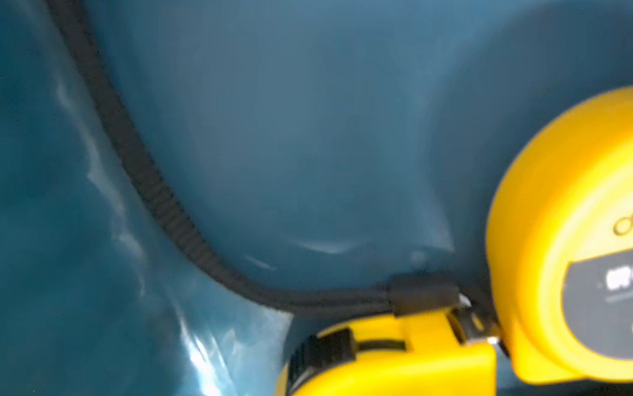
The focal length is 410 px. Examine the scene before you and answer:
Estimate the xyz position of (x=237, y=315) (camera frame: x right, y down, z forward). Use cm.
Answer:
(-1.9, 2.7, 9.9)

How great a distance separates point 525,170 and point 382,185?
3.0 cm

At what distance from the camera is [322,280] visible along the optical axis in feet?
0.321

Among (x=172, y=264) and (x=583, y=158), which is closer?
(x=583, y=158)

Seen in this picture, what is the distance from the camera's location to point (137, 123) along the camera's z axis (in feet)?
0.277

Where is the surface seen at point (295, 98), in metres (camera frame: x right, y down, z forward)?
(-0.004, -0.019, 0.085)

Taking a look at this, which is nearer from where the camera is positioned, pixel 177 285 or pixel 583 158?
pixel 583 158

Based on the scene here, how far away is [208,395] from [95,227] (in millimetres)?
52

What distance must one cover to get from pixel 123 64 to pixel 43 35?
0.014 metres

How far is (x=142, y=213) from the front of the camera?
0.296 ft

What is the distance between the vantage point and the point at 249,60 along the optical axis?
81mm

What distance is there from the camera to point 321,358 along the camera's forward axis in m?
0.088

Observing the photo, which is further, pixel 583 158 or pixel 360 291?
pixel 360 291

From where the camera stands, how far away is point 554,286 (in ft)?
0.235

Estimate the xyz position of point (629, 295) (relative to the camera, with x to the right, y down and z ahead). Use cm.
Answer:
(5.5, 1.6, 6.9)

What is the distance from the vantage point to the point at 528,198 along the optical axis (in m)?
0.079

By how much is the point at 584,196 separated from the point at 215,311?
0.081 metres

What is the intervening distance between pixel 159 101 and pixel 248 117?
0.058ft

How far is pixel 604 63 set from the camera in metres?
0.081

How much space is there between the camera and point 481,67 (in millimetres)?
82

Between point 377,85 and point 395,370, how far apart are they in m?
0.054
